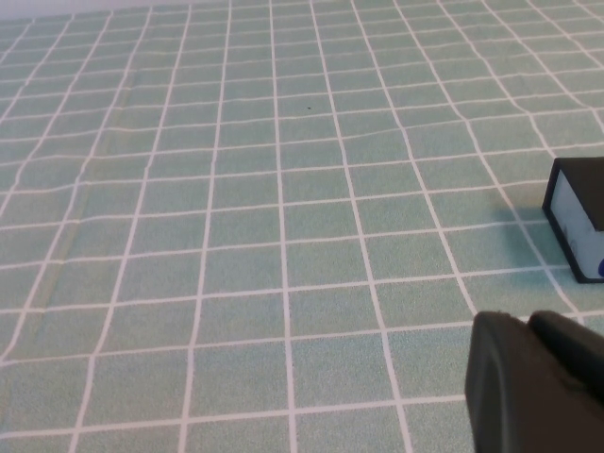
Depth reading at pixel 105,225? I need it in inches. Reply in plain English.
15.0 inches or so.

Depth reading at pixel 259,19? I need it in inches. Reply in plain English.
26.8 inches or so.

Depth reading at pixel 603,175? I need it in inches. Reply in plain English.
12.8 inches or so.

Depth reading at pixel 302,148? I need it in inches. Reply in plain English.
17.3 inches or so.

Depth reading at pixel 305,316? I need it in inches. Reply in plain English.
12.0 inches or so.

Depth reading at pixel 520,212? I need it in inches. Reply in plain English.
14.1 inches or so.

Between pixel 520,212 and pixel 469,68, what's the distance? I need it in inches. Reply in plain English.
About 8.8 inches, straight-line.

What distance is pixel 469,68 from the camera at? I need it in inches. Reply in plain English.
The depth is 21.0 inches.

